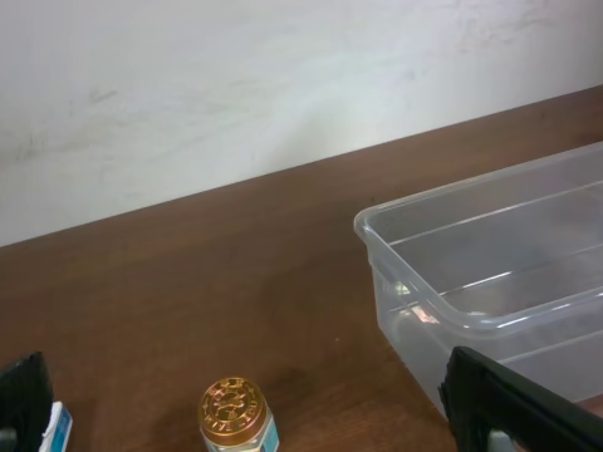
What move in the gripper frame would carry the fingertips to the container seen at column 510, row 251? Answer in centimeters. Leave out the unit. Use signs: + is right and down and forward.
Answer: 21.6, 9.5, 22.5
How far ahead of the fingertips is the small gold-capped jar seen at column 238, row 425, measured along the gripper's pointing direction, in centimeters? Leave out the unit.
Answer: 7.7
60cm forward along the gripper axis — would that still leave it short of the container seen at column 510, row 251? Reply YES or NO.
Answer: NO.
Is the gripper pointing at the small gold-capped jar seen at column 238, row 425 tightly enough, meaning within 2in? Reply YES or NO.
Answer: NO.
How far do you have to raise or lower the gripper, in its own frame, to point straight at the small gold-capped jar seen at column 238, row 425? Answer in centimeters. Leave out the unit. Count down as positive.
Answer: 11.8
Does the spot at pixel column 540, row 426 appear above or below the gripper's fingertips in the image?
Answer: Below.
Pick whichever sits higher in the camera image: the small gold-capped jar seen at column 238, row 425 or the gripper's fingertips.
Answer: The gripper's fingertips.
